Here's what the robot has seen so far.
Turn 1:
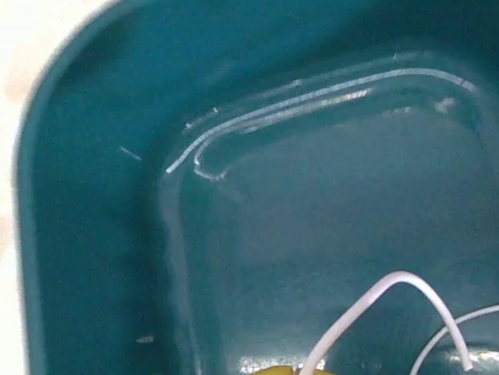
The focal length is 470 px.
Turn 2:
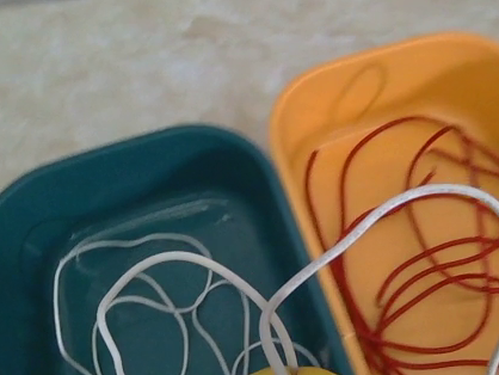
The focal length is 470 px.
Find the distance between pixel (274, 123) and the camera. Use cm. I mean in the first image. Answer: 18.7
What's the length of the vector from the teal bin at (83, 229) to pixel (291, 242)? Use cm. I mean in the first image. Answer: 7.2
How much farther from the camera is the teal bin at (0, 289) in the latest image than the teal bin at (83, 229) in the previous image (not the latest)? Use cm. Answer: 10.3
